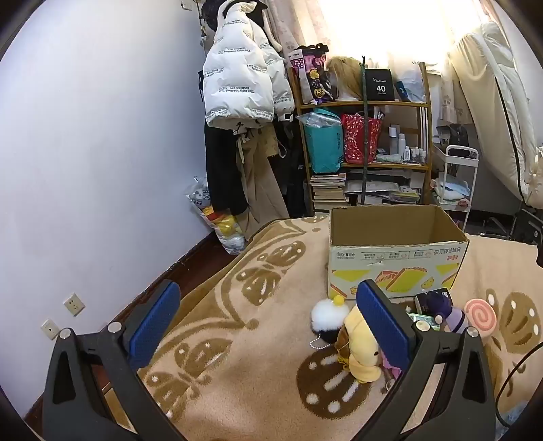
From the camera, how far is the spot at pixel [228, 356]?
267 millimetres

From the camera, how far is the spot at pixel [372, 379]?
188 millimetres

From the camera, how far is the spot at pixel [188, 99]?
1021 millimetres

From the camera, how far is the spot at pixel [252, 219]?
1205 millimetres

From the camera, how far is the spot at pixel [158, 250]?
1025 millimetres

